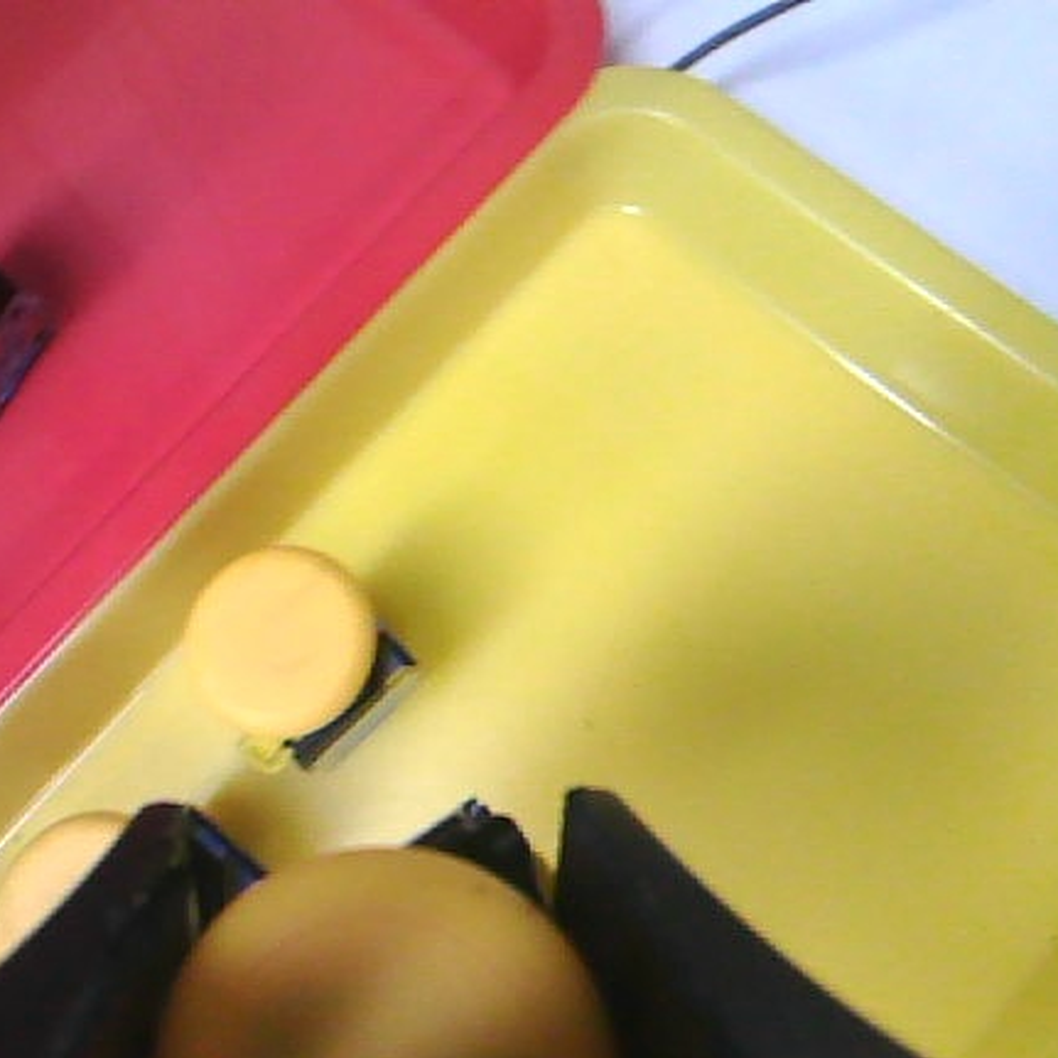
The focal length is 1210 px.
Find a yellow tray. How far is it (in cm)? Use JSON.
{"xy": [752, 526], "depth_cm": 30.0}
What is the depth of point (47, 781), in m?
0.310
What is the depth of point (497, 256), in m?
0.318
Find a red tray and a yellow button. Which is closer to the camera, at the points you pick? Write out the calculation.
Red tray: at (217, 177), depth ~ 35.1 cm
Yellow button: at (283, 627), depth ~ 23.8 cm
Comparison: 23.8 < 35.1
Closer to the camera: yellow button
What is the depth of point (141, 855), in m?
0.100
